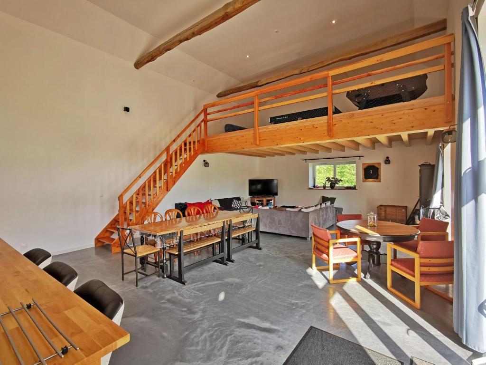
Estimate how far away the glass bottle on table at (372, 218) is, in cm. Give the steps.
Opposite edges: (372, 211), (372, 226)
Actual size ≈ 25.2 cm
Size in the image = 226 - 211 = 15 px
Focal length ≈ 240 px
Distance from the camera = focal length · actual size / size in the image = 240 · 25.2 / 15 = 403.2 cm
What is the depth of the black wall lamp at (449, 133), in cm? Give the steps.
Opposite edges: (450, 126), (450, 143)
Actual size ≈ 22.5 cm
Size in the image = 143 - 126 = 17 px
Distance from the camera = focal length · actual size / size in the image = 240 · 22.5 / 17 = 317.6 cm
